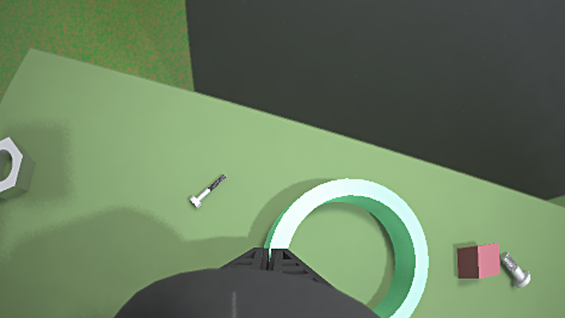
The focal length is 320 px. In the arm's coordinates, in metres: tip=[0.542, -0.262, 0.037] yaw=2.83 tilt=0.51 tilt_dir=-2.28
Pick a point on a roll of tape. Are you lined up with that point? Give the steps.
Roll of tape: pixel (395, 227)
Where the gripper would land: (261, 256)
Offset right in the picture ≈ 0.079 m
Offset up in the picture ≈ 0.016 m
Picture right, in the arm's axes = (cos(yaw), sin(yaw)) = (cos(2.83), sin(2.83)) = (-0.952, 0.307)
Picture up, in the arm's axes = (-sin(yaw), cos(yaw)) = (-0.307, -0.952)
Move = offset right × picture right + offset up × picture up = 0.079 × (-0.952, 0.307) + 0.016 × (-0.307, -0.952) = (-0.080, 0.009) m
Goal = tip + move = (0.542, -0.262) + (-0.080, 0.009) = (0.462, -0.253) m
Length of the move = √((-0.080)² + 0.009²) = 0.081 m
Lined up (within 0.02 m)? 0.081 ≥ 0.02, so no
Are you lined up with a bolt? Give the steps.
Bolt: pixel (207, 191)
Where the gripper would land: (261, 256)
Offset right in the picture ≈ -0.032 m
Offset up in the picture ≈ 0.035 m
Picture right, in the arm's axes = (cos(yaw), sin(yaw)) = (cos(2.83), sin(2.83)) = (-0.952, 0.307)
Picture up, in the arm's axes = (-sin(yaw), cos(yaw)) = (-0.307, -0.952)
Move = offset right × picture right + offset up × picture up = -0.032 × (-0.952, 0.307) + 0.035 × (-0.307, -0.952) = (0.020, -0.043) m
Goal = tip + move = (0.542, -0.262) + (0.020, -0.043) = (0.562, -0.305) m
Length of the move = √(0.020² + (-0.043)²) = 0.047 m
Lined up (within 0.02 m)? 0.047 ≥ 0.02, so no
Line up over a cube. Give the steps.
Cube: pixel (478, 261)
Where the gripper would land: (261, 256)
Offset right in the picture ≈ 0.138 m
Offset up in the picture ≈ -0.011 m
Picture right, in the arm's axes = (cos(yaw), sin(yaw)) = (cos(2.83), sin(2.83)) = (-0.952, 0.307)
Picture up, in the arm's axes = (-sin(yaw), cos(yaw)) = (-0.307, -0.952)
Move = offset right × picture right + offset up × picture up = 0.138 × (-0.952, 0.307) + (-0.011) × (-0.307, -0.952) = (-0.128, 0.053) m
Goal = tip + move = (0.542, -0.262) + (-0.128, 0.053) = (0.414, -0.209) m
Length of the move = √((-0.128)² + 0.053²) = 0.139 m
Lined up already (within 0.02 m)? 0.139 ≥ 0.02, so no
